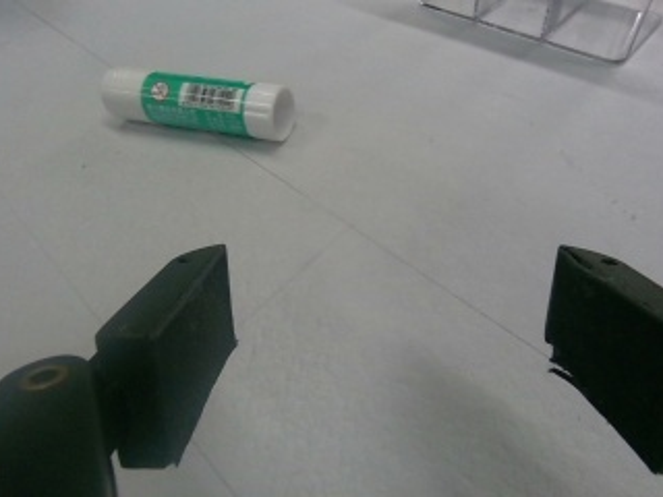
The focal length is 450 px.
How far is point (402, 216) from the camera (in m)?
0.184
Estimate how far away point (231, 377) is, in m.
0.149
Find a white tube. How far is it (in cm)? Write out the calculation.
Location: (222, 106)
Opposite edges: (195, 127), (200, 78)
Apparent span = √((200 − 195)² + (127 − 78)²) = 49 px
Physical span ≈ 2.3 cm
Distance from the camera = focal length × physical span ÷ apparent span = 450 × 2.3 ÷ 49 = 21.1 cm
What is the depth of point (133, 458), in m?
0.068
